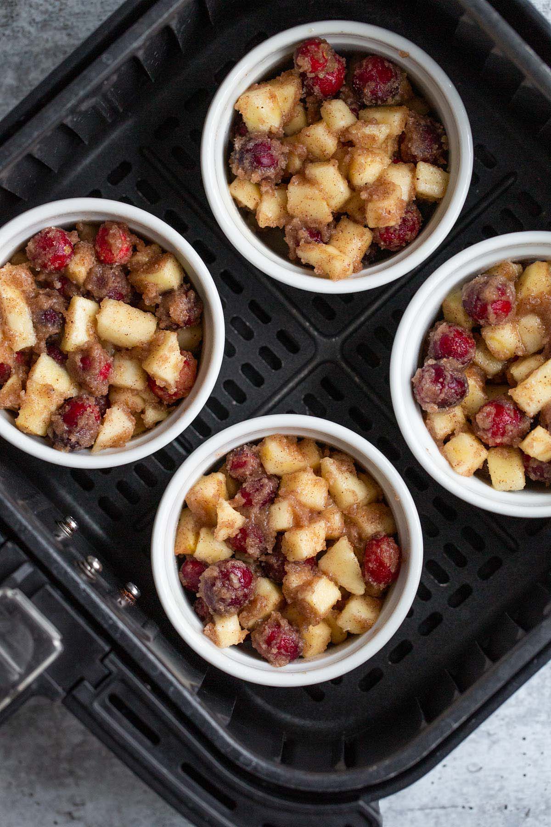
<question>Along the viewing direction, how far away is the surface at (78,514)?
[A] 34 inches
[B] 23 inches
[C] 15 inches
[D] 51 inches</question>
<answer>C</answer>
<question>Find out if the red cranberry at (320,68) is farther than 30 inches from the camera
[A] Yes
[B] No</question>
<answer>B</answer>
<question>distance camera the surface at (515,526)
[A] 15 inches
[B] 9 inches</question>
<answer>A</answer>
